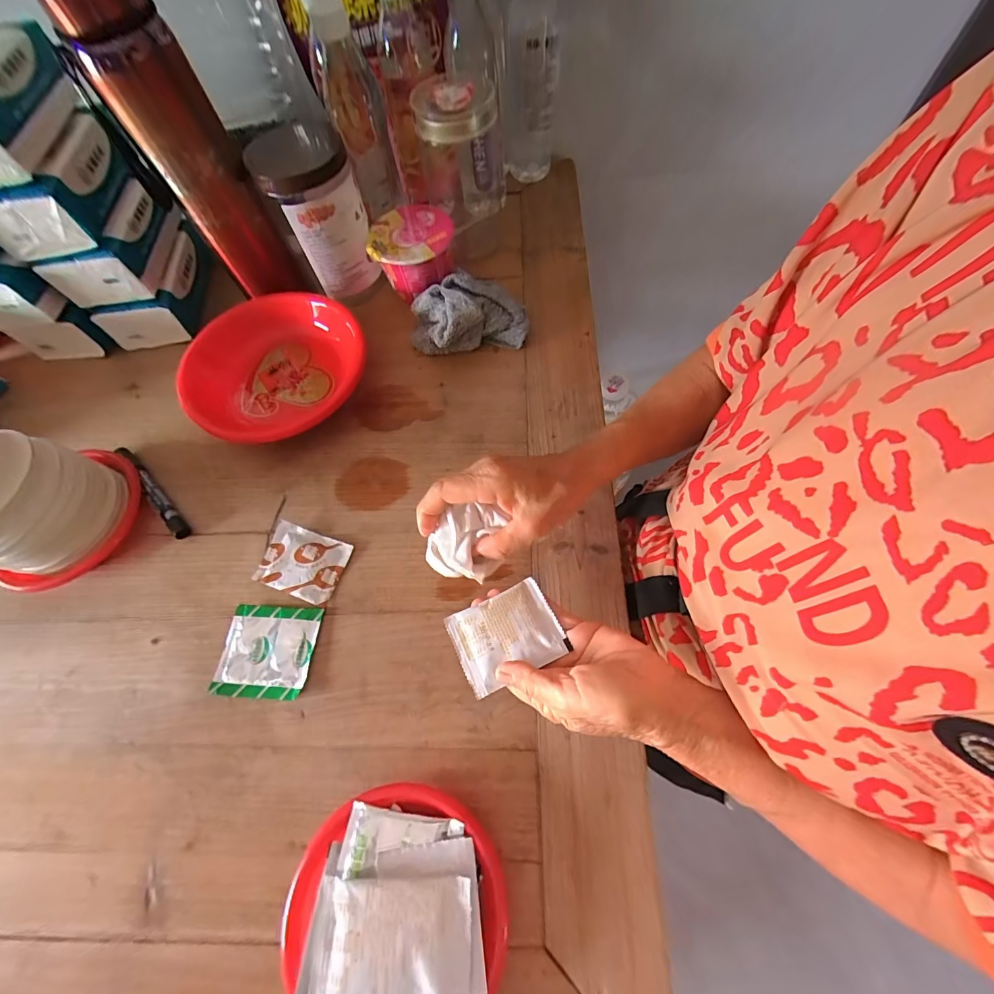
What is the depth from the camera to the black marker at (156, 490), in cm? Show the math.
Edge pixels: (121, 447), (186, 538)
Real span across the view: about 11.3 cm
Apparent span = sqrt((186 - 121)^2 + (538 - 447)^2) = 112 px
Focal length: about 420 px
Distance = focal length * real span / apparent span = 420 * 11.3 / 112 = 42.4 cm
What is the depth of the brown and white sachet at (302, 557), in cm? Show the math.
Edge pixels: (265, 548), (340, 580)
Real span across the view: about 7.6 cm
Apparent span = sqrt((340 - 265)^2 + (580 - 548)^2) = 82 px
Distance = focal length * real span / apparent span = 420 * 7.6 / 82 = 38.9 cm
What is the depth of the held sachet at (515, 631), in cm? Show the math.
Edge pixels: (459, 662), (555, 614)
Real span across the view: about 8.1 cm
Apparent span = sqrt((555 - 459)^2 + (662 - 614)^2) = 107 px
Distance = focal length * real span / apparent span = 420 * 8.1 / 107 = 31.8 cm
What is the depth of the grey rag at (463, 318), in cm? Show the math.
Edge pixels: (412, 313), (525, 313)
Real span across the view: about 12.9 cm
Apparent span = 525 - 412 = 113 px
Distance = focal length * real span / apparent span = 420 * 12.9 / 113 = 47.9 cm
